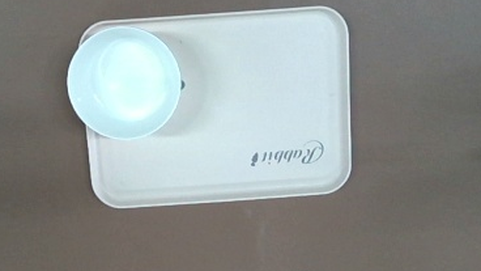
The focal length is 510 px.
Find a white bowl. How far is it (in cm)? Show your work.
Pixel: (126, 83)
Edges: (67, 83), (181, 83)
Apparent span = 181 - 67 = 114 px
Physical span ~ 12.1 cm
Distance = focal length * physical span / apparent span = 510 * 12.1 / 114 = 54.1 cm
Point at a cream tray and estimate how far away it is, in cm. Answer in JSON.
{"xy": [277, 102], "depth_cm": 59.2}
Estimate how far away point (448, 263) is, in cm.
62.2
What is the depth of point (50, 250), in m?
0.617
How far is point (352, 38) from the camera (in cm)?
58.3
